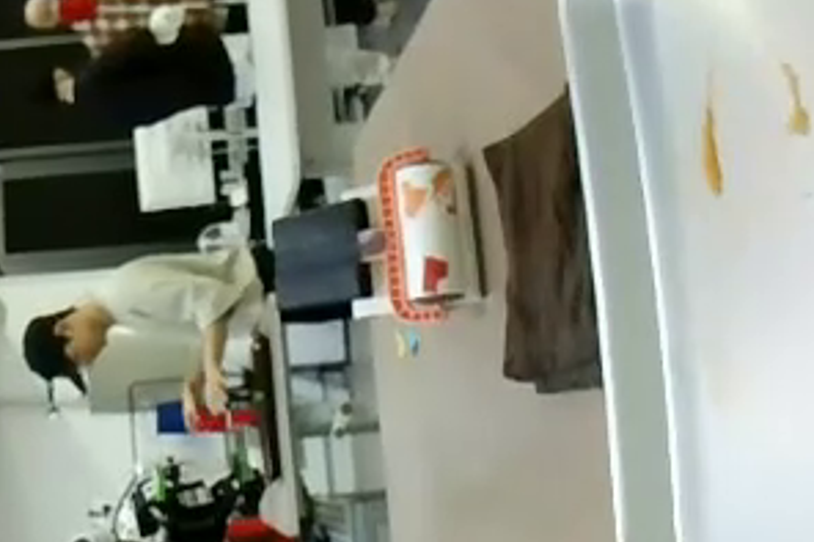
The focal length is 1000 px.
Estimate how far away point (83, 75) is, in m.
4.288
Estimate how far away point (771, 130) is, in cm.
35.3
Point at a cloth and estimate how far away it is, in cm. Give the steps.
Location: (551, 342)
Edge pixels: (530, 122), (554, 391)
Size in pixels = √((554 - 530)² + (391 - 122)²) = 270 px
True size ≈ 16.7 cm
Distance from the camera = focal length × true size / size in pixels = 1000 × 16.7 / 270 = 61.9 cm
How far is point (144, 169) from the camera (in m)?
5.558
